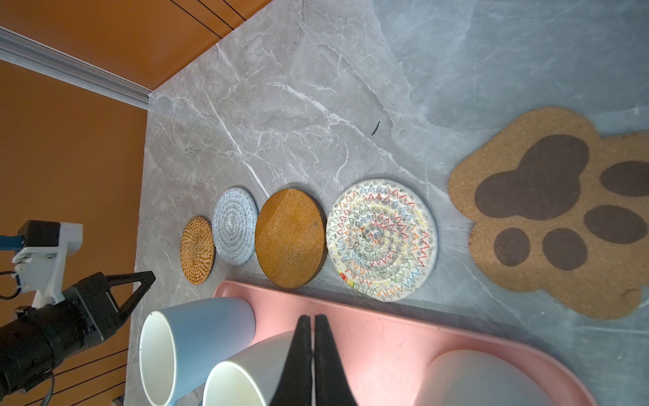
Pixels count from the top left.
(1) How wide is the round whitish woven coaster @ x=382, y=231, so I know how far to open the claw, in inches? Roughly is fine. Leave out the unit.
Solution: 4
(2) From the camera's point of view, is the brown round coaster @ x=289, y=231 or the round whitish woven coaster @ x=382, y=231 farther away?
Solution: brown round coaster
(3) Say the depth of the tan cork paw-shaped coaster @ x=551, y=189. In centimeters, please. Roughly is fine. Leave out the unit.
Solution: 15
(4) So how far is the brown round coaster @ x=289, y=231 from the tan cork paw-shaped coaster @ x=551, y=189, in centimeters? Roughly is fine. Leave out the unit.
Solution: 23
